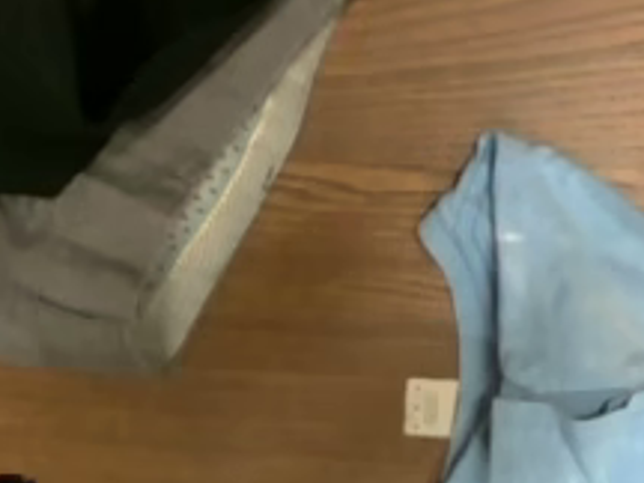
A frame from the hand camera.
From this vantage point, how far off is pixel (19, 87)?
330 millimeters
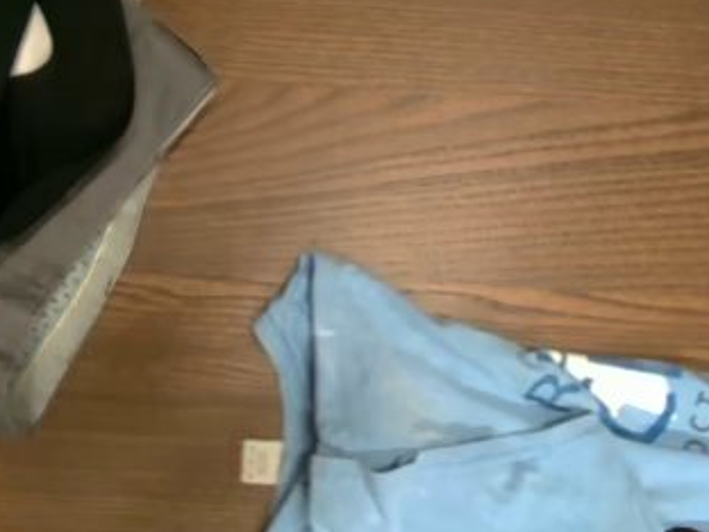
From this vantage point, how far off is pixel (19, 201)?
328 millimeters
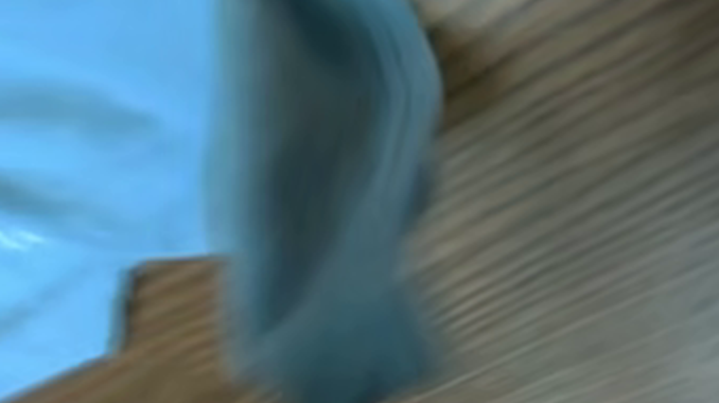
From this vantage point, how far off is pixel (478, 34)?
205 millimeters
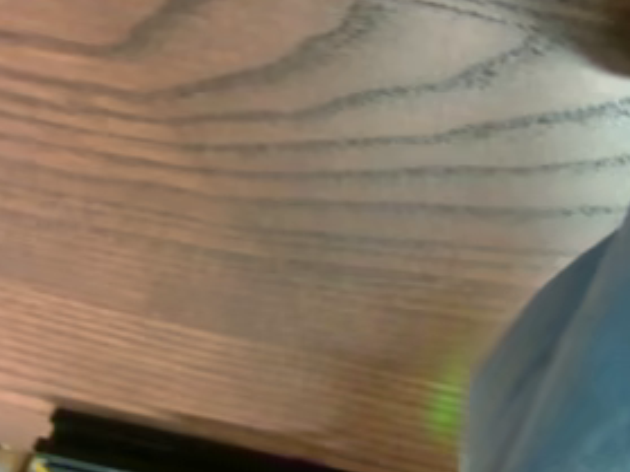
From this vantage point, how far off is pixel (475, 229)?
163 millimeters
